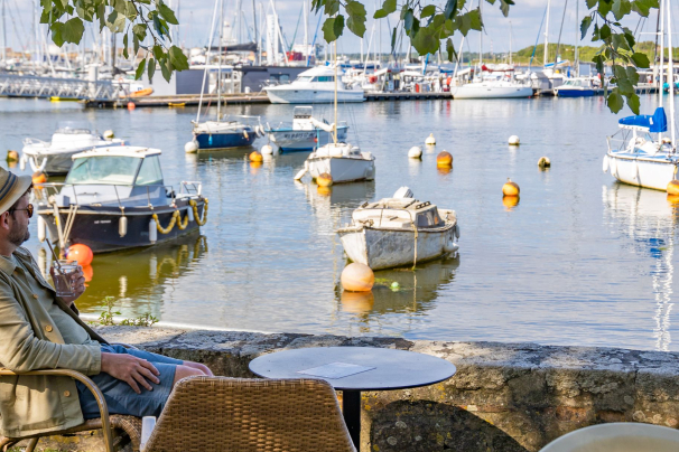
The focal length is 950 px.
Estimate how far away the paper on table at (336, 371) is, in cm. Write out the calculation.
Edges: (302, 376), (370, 365)
Physical span ~ 28.9 cm
Apparent span = sqrt((370 - 302)**2 + (376 - 365)**2) = 69 px
Distance = focal length * physical span / apparent span = 950 * 28.9 / 69 = 397.9 cm
